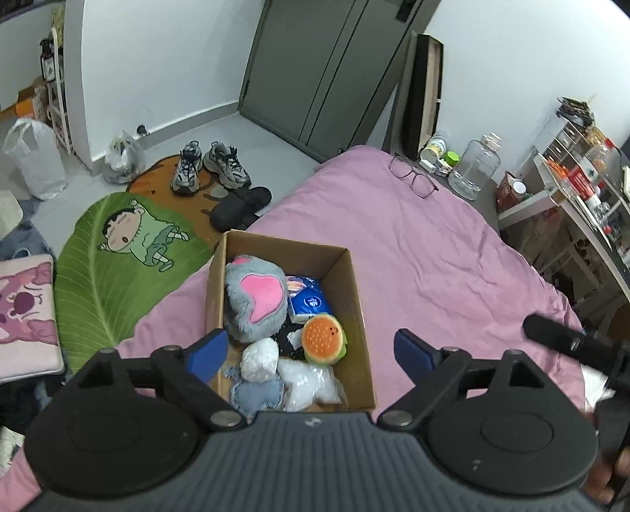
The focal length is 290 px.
From the burger plush at column 323, row 338 to the cardboard box at column 221, row 284 it is 5 inches.
The leaf rug at column 102, row 275 sits deeper in the scene than the blue tissue pack at column 309, row 301, by 15 inches.
The spot at pixel column 254, row 116 sits 60 inches from the camera.
The range from the camera to the burger plush at column 323, row 338 is 13 inches.
